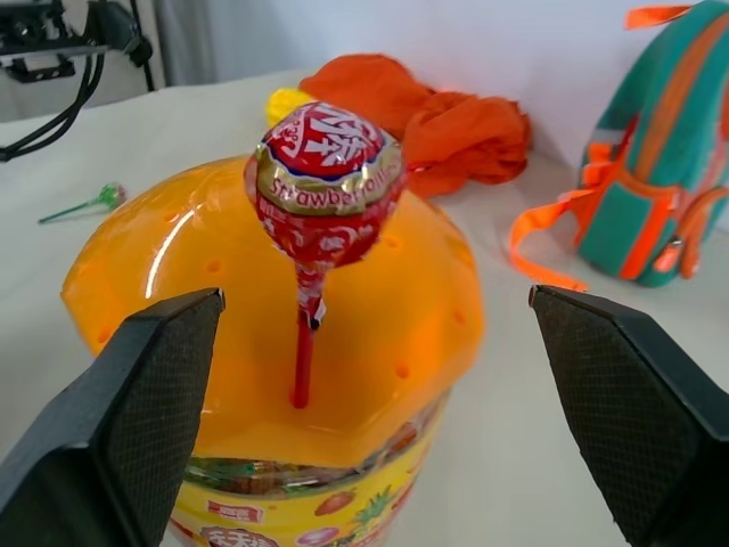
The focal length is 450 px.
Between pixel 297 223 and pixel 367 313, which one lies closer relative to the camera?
pixel 297 223

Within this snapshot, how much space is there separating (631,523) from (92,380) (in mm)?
83

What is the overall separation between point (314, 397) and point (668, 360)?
3.11 inches

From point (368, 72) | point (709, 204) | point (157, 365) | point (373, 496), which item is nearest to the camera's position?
point (157, 365)

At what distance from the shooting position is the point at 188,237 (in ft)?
0.46

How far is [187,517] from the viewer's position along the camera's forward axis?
0.549 ft

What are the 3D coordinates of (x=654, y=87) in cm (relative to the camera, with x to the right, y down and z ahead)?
(27.2, -16.6, 40.2)

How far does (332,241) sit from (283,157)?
0.02 meters

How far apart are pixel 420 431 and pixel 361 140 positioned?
0.12 meters

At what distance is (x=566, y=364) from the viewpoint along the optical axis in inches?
3.46

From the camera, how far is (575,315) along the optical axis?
0.279 feet

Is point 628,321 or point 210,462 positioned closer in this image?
point 628,321

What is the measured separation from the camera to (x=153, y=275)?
135 millimetres

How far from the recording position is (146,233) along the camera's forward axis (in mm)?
147

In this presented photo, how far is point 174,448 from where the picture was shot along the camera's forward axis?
0.07m

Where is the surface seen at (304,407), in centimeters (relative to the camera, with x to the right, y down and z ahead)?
(-1.3, 3.5, 11.7)

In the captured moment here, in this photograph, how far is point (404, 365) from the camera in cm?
12.8

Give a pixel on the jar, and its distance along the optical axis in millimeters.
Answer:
[341,343], 123 millimeters

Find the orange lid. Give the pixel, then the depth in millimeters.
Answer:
(171, 261), 136 millimeters
